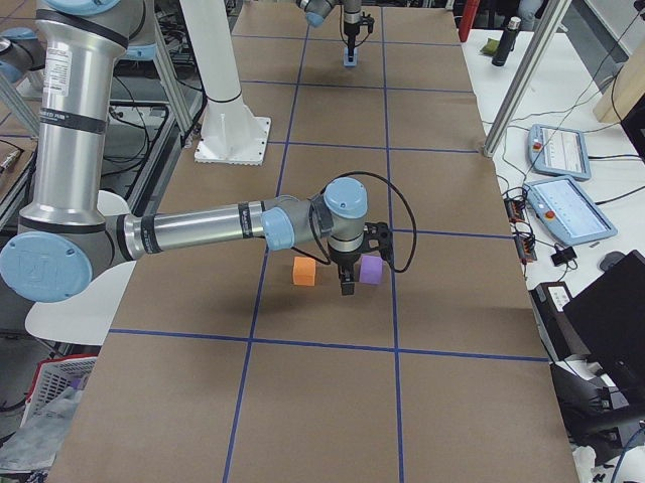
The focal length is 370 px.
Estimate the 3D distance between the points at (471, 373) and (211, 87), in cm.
117.1
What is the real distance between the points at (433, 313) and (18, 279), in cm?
93.6
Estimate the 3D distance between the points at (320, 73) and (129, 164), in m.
1.439
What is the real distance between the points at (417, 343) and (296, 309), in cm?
34.8
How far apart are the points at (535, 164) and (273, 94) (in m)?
1.145
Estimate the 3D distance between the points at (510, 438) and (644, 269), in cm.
48.0
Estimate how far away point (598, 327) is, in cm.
91.5
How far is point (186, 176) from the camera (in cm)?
136.4
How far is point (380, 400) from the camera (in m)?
0.931
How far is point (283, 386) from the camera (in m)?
0.948
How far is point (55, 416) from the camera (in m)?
1.452
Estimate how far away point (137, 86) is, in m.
3.122
